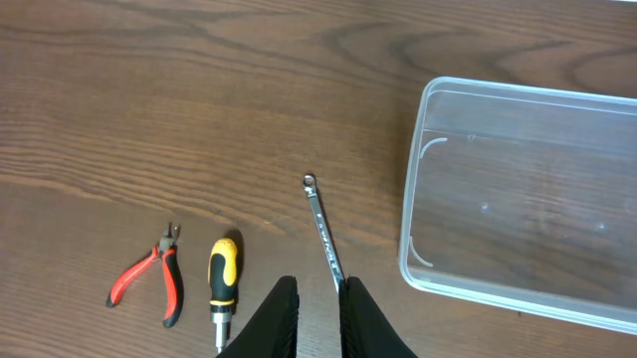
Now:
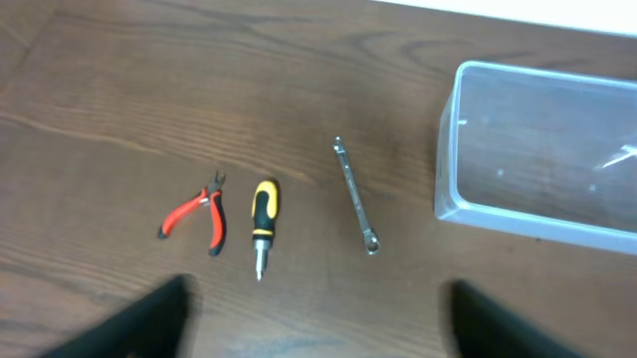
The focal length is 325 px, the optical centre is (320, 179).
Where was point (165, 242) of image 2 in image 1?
[117, 308]
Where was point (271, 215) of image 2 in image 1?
[229, 282]
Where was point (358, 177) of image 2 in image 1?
[335, 224]
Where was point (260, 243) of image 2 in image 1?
[218, 316]
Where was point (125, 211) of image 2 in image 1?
[72, 272]
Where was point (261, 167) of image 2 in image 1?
[220, 214]
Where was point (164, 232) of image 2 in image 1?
[113, 301]
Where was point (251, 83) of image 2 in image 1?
[206, 104]
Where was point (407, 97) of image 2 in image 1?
[396, 115]
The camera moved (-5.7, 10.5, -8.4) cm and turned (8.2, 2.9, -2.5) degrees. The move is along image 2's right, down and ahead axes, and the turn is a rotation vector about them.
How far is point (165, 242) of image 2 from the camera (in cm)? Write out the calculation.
Match in image 1: (117, 308)
Lens distortion: small
Corrected for the turn = (117, 308) rotated by (-8.2, -2.9, 2.5) degrees = (70, 361)
Parallax in y = 361 - 242 = 119 px
Pixels from centre = 361 - 179 = 182 px
Depth = (focal length · move down - pixels from centre · move ahead) / parallax = (325 · 10.5 - 182 · (-8.4)) / 119 = (3412.5 - (-1528.8)) / 119 = 4941.3 / 119 = 41.5 cm
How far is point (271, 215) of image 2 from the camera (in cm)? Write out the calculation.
Match in image 1: (229, 282)
Lens distortion: small
Corrected for the turn = (229, 282) rotated by (-8.2, -2.9, 2.5) degrees = (199, 333)
Parallax in y = 333 - 215 = 118 px
Pixels from centre = 333 - 179 = 154 px
Depth = (focal length · move down - pixels from centre · move ahead) / parallax = (325 · 10.5 - 154 · (-8.4)) / 118 = (3412.5 - (-1293.6)) / 118 = 4706.1 / 118 = 39.9 cm
